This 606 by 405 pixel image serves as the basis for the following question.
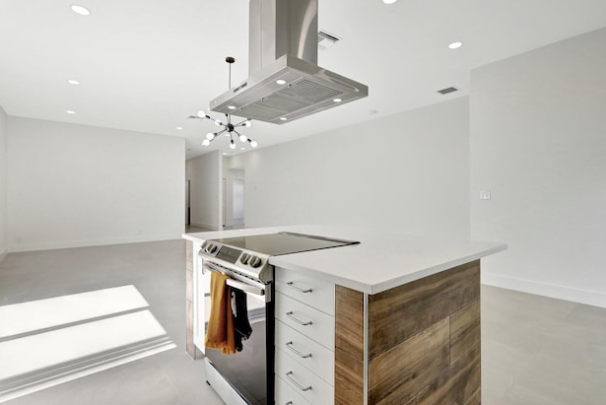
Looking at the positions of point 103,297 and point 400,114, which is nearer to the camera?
point 103,297

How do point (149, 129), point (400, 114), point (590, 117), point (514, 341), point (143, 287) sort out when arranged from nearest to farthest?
point (514, 341)
point (590, 117)
point (143, 287)
point (400, 114)
point (149, 129)

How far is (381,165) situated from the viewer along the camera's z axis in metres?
6.33

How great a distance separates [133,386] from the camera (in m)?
1.85

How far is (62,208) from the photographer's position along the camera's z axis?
22.6 ft

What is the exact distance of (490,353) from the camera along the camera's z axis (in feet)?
7.26

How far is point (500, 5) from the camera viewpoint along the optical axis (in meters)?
2.65

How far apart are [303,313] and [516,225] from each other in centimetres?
364

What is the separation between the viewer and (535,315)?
288 centimetres

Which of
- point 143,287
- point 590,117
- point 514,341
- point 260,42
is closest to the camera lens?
point 260,42

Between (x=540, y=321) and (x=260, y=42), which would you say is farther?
(x=540, y=321)

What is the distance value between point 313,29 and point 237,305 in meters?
1.90

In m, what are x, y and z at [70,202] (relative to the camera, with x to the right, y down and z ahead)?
(-5.57, 0.00, 6.99)

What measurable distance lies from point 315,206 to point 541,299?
537cm

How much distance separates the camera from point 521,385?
6.06 ft

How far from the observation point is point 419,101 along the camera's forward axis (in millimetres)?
5226

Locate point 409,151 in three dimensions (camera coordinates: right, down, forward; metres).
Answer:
(2.10, -1.01, 5.79)

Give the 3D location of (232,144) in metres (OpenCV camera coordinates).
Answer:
(-1.14, -0.93, 4.72)

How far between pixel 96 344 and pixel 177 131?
20.8ft

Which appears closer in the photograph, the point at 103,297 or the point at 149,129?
the point at 103,297

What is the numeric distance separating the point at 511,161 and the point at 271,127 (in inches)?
199

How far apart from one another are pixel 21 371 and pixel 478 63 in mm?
5443

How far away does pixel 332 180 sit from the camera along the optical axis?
24.7 feet
